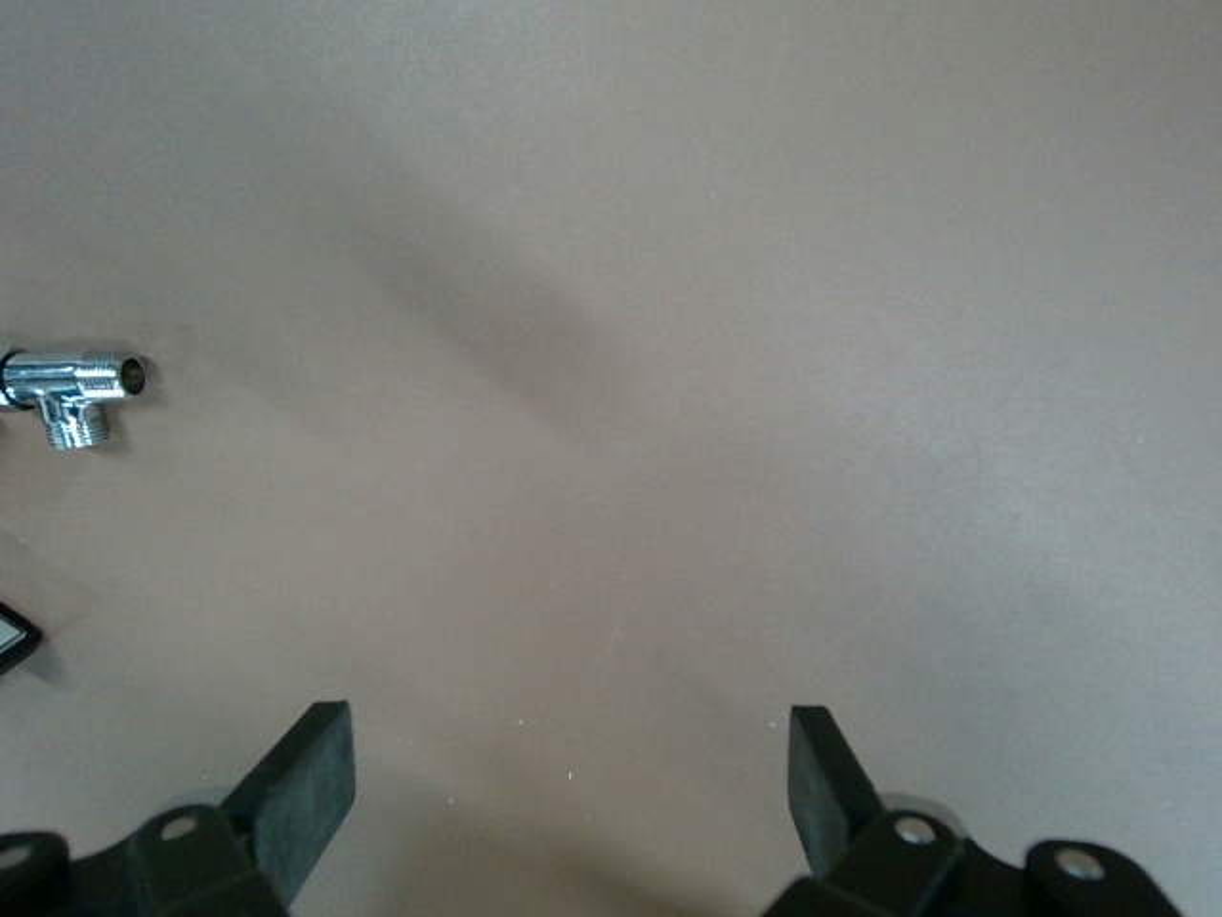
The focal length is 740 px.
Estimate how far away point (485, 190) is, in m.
0.269
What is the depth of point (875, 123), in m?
0.255
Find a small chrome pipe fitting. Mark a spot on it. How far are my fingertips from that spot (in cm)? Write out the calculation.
Where the fingertips would meet: at (570, 746), depth ≈ 16.4 cm
Small chrome pipe fitting: at (79, 383), depth ≈ 27.9 cm
Ahead = object depth − fingertip depth = 27.9 − 16.4 = 11.5 cm
Right of the fingertips ≈ -19.5 cm
Down from the fingertips ≈ -9.4 cm
Straight-line distance = √(ahead² + right² + down²) = √(11.5² + (-19.5)² + (-9.4)²) = 24.5 cm
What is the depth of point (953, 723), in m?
0.321
